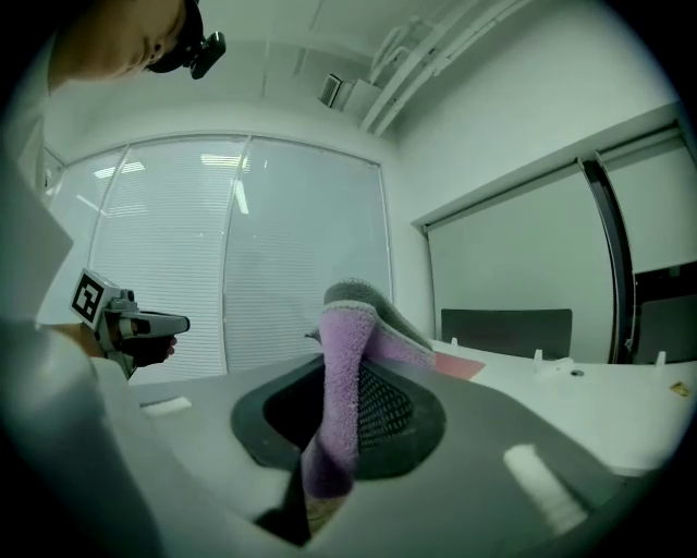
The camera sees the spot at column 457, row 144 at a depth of 102 cm.
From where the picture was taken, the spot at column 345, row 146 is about 141 cm away.
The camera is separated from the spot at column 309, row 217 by 120 cm.
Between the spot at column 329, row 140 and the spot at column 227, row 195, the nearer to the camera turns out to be the spot at column 227, row 195.
